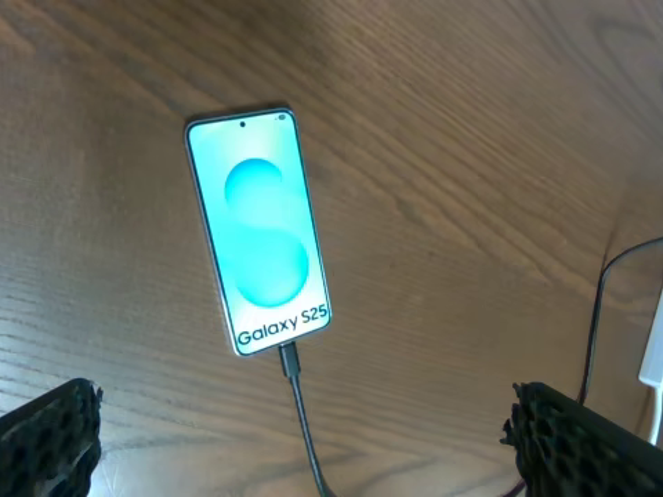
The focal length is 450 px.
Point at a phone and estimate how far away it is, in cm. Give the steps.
Pixel: (243, 145)
Endpoints: (237, 114), (280, 343)
Size in pixels = sqrt((280 - 237)^2 + (343 - 114)^2) = 233 px
Actual size: about 14.7 cm
Distance from the camera = focal length * actual size / size in pixels = 450 * 14.7 / 233 = 28.4 cm
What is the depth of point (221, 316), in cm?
28.3
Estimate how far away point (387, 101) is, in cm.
32.4
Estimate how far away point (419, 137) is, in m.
0.341
